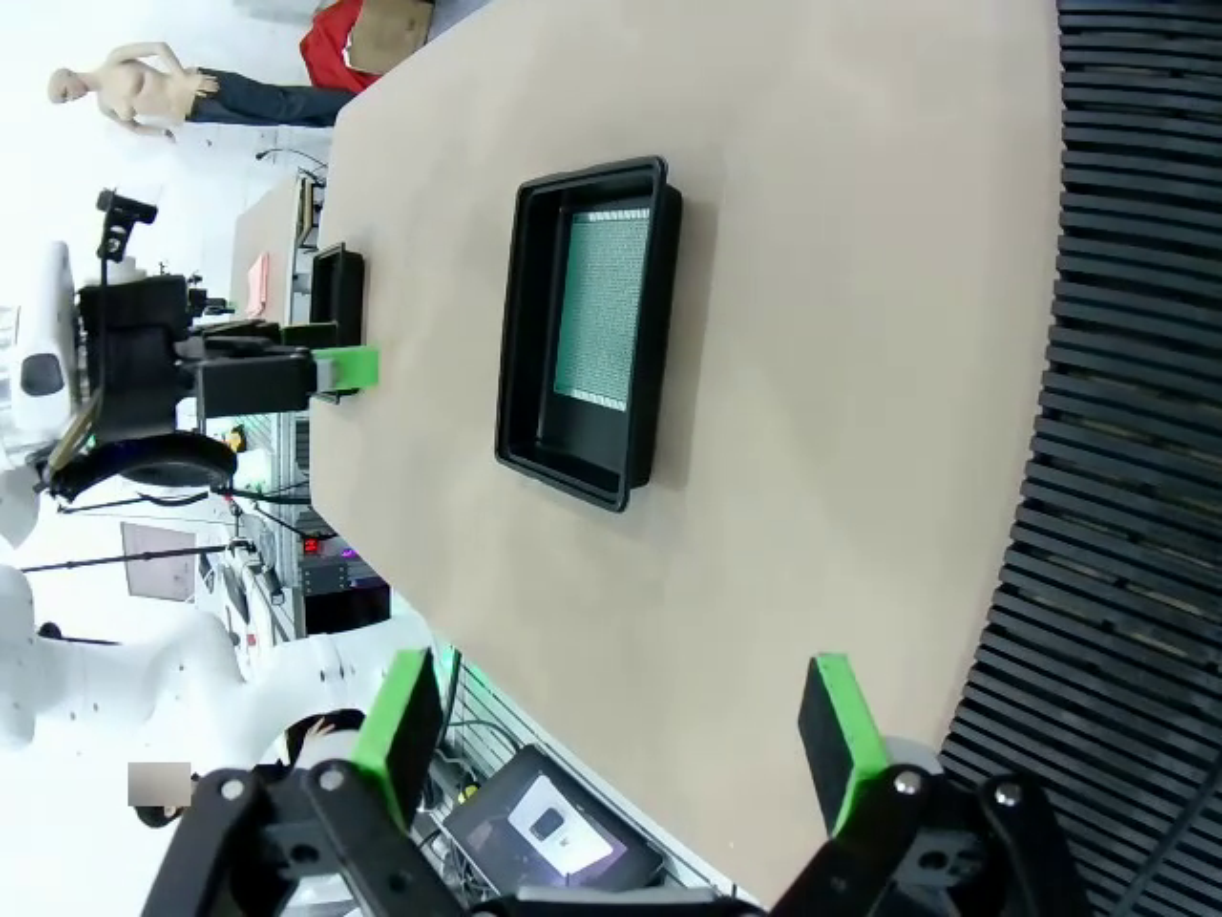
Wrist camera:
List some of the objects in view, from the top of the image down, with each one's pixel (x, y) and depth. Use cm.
- red cloth: [321, 50], 252.9 cm
- mannequin: [144, 86], 209.1 cm
- black plastic tray: [594, 251], 41.4 cm
- black plastic tray: [338, 272], 71.7 cm
- green perforated sheet: [600, 306], 41.4 cm

